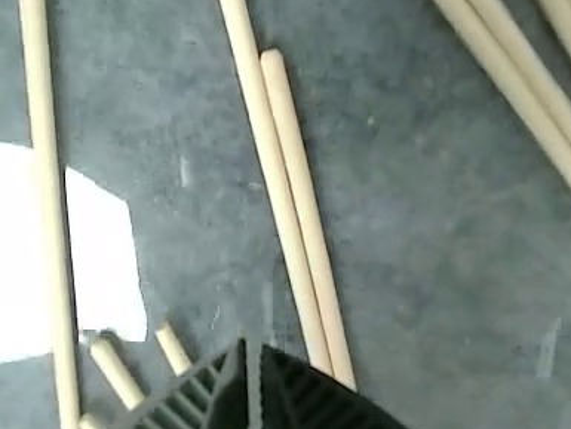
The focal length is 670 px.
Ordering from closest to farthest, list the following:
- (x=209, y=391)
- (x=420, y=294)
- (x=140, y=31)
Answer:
(x=209, y=391), (x=140, y=31), (x=420, y=294)

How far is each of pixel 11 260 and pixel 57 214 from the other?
0.75 inches

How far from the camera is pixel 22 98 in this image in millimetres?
170

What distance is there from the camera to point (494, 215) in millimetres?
183

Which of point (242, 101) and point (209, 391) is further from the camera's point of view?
point (242, 101)

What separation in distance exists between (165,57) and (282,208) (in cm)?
4.8

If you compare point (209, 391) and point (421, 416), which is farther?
point (421, 416)

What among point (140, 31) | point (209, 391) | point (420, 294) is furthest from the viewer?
point (420, 294)

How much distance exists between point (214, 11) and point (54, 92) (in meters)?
0.045

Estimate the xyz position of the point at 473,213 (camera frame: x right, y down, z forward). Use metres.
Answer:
(0.052, 0.000, 0.183)

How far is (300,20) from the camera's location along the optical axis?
16.6 cm

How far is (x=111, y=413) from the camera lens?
0.652 ft

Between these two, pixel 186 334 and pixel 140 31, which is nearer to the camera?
pixel 140 31

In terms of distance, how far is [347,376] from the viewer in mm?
196

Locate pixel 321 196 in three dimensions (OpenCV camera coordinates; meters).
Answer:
(0.010, -0.005, 0.180)

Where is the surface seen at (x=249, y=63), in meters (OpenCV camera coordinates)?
(-0.009, -0.037, 0.168)

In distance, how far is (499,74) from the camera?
0.561ft

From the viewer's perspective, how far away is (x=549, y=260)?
188 millimetres

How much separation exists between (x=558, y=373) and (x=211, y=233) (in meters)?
0.112

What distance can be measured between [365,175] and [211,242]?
0.149ft

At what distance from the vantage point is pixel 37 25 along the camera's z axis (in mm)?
165

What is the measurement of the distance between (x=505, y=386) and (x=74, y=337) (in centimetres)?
12.8

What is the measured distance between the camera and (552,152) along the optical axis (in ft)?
0.582
